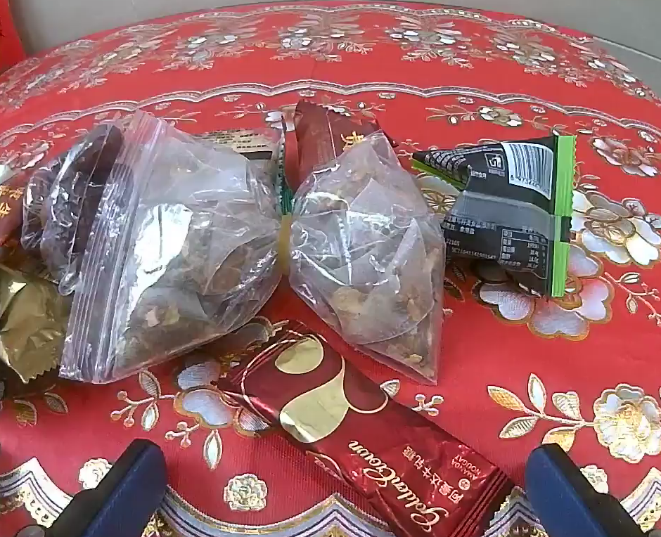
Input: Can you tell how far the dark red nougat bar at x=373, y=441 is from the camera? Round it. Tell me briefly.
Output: Approximately 10 cm.
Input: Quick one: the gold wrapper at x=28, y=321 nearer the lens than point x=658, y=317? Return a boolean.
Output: true
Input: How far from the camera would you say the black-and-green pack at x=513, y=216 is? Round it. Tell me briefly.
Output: The depth is 14 cm.
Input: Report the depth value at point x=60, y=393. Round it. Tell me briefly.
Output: The depth is 12 cm.
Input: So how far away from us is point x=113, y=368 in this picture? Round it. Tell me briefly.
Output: About 12 cm.
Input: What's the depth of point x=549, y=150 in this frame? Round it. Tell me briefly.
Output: About 14 cm from the camera.
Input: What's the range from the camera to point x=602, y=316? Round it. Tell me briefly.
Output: It's about 14 cm away.
